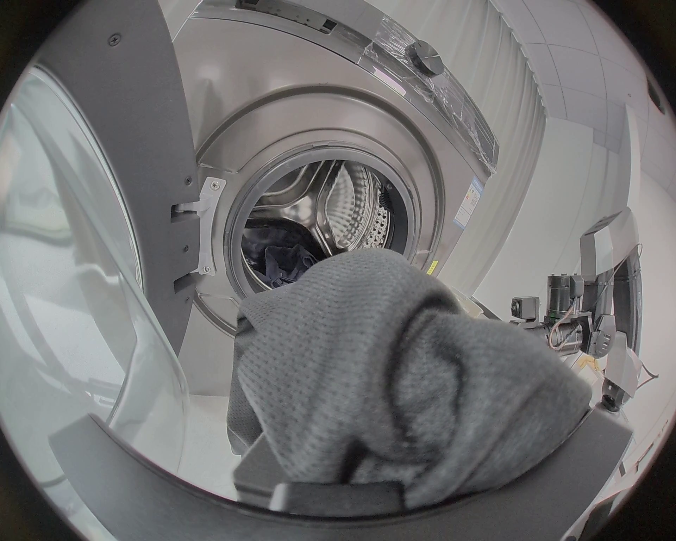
Question: closest to cam between the spot at pixel (423, 160) and the spot at pixel (175, 288)?
(A) the spot at pixel (175, 288)
(B) the spot at pixel (423, 160)
Answer: A

Question: For the spot at pixel (260, 277) and the spot at pixel (302, 144), which is farther from the camera?
(A) the spot at pixel (302, 144)
(B) the spot at pixel (260, 277)
Answer: B

Question: distance camera the spot at pixel (381, 134)
(A) 212 millimetres
(B) 110 millimetres
Answer: A

Question: How much further from the lens than the spot at pixel (390, 162) is the spot at pixel (473, 237)?
(A) 582 millimetres
(B) 290 millimetres
(C) 2354 millimetres
(D) 1171 millimetres
Answer: D

Question: If I drew a straight line from the spot at pixel (390, 162) to the spot at pixel (175, 288), how long would it be?
(A) 313 millimetres
(B) 160 millimetres
(C) 610 millimetres
(D) 82 millimetres
Answer: A

